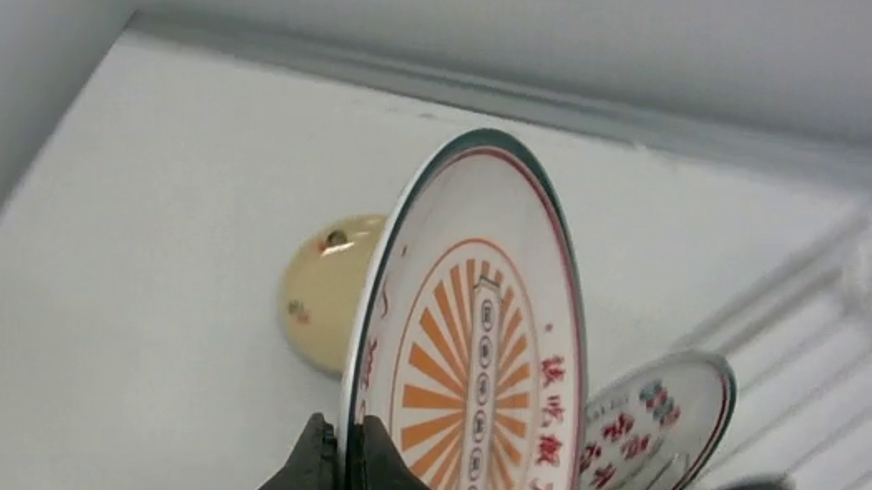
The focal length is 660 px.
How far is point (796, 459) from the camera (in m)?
0.475
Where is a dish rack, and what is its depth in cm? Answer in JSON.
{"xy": [796, 336], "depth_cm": 50.9}
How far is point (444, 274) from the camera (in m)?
0.176
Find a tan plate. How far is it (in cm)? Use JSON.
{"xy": [324, 279], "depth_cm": 57.6}
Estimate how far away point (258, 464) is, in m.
0.544
